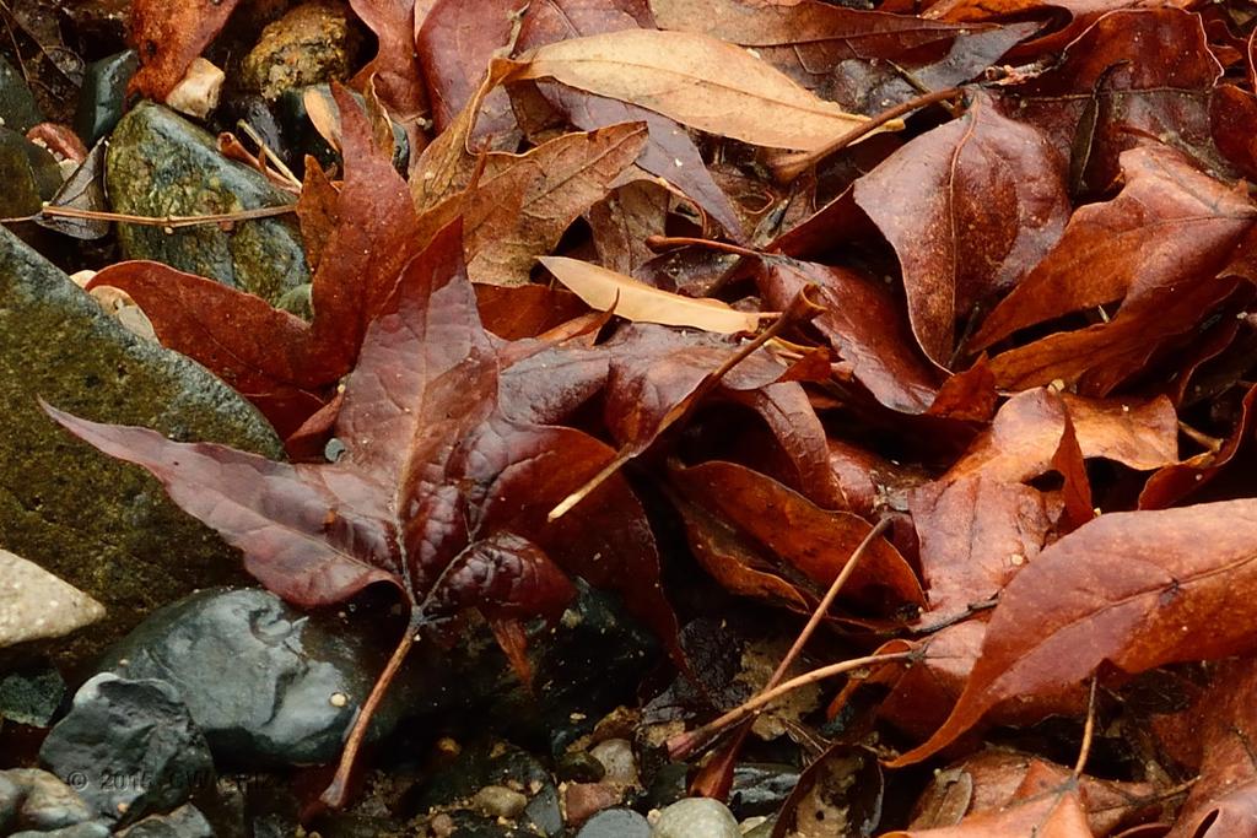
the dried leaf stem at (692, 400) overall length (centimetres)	8
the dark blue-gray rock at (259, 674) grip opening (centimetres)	4
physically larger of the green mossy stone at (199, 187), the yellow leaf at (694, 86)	yellow leaf
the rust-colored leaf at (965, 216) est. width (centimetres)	5
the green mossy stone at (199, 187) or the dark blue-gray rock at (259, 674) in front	dark blue-gray rock
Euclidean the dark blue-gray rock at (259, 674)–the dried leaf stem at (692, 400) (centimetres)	12
